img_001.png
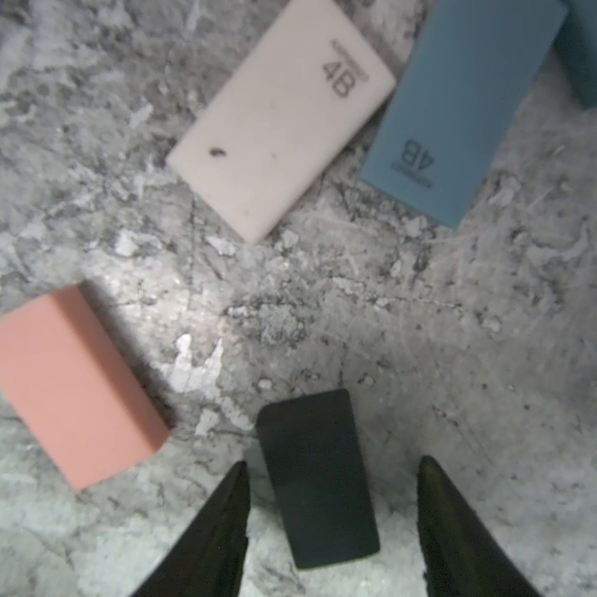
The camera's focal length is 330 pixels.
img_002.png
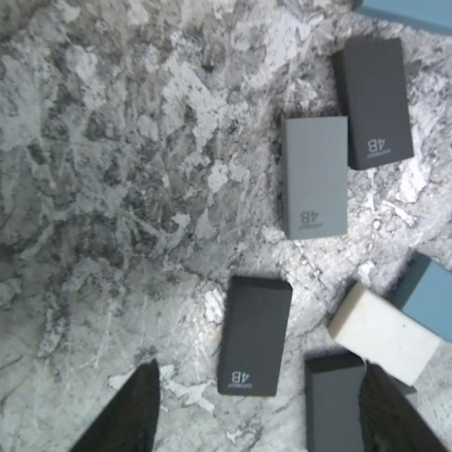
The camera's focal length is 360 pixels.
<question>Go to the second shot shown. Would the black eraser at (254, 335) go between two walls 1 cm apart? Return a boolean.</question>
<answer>False</answer>
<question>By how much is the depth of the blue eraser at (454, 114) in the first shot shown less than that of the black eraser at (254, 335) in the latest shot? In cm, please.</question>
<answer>7.0 cm.</answer>
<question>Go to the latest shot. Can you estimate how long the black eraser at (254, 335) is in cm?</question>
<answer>4.6 cm.</answer>
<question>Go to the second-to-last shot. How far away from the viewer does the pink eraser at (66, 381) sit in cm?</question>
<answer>8.0 cm.</answer>
